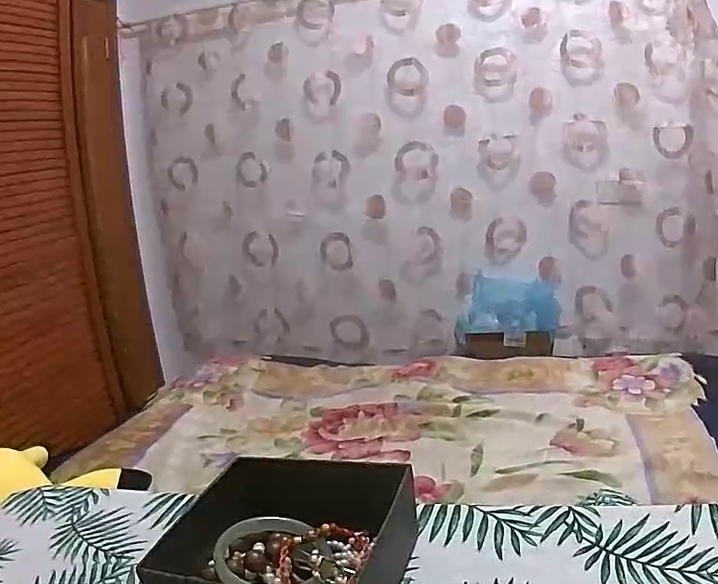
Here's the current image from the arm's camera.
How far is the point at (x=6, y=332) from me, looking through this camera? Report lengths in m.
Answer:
1.08 metres
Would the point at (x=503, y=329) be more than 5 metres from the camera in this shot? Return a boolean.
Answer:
false
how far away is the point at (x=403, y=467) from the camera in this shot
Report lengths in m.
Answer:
0.34 metres
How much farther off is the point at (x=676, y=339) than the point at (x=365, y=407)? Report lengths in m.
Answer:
0.61 metres
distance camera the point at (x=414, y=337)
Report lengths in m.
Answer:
2.22 metres
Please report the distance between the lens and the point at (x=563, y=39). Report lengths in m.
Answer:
1.87 metres
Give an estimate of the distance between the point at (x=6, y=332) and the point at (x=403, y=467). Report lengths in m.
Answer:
1.09 metres
